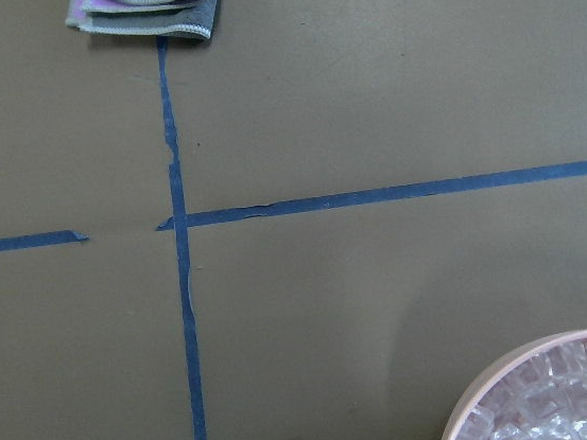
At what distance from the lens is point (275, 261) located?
0.372 m

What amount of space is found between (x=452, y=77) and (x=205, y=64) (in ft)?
0.625

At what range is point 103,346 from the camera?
384 millimetres

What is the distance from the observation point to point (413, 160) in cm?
36.4

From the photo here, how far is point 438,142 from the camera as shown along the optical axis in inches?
14.27

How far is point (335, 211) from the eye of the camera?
0.369m

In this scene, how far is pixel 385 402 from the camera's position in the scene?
13.98 inches

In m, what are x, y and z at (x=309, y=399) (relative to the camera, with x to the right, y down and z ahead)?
(0.012, 0.133, 0.362)

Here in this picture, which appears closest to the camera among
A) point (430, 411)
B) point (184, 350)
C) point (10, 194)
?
point (430, 411)

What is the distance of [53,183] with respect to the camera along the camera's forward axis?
397 mm

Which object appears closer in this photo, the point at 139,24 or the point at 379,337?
the point at 379,337

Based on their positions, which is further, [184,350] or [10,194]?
[10,194]

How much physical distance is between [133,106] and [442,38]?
24.5cm

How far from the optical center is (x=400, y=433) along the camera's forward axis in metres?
0.352

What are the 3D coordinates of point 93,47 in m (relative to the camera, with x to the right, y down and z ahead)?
(-0.160, -0.139, 0.401)

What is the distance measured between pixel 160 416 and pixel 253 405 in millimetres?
71

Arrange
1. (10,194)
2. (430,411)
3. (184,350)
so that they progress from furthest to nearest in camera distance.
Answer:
(10,194) > (184,350) > (430,411)

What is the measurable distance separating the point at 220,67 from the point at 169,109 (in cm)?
5.2

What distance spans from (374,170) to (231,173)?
10.9 centimetres

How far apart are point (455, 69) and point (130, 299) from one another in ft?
0.996

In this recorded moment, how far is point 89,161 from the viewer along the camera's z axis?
0.395 metres

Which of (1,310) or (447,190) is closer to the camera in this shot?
(447,190)

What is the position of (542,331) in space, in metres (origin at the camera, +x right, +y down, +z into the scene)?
(0.179, 0.080, 0.345)
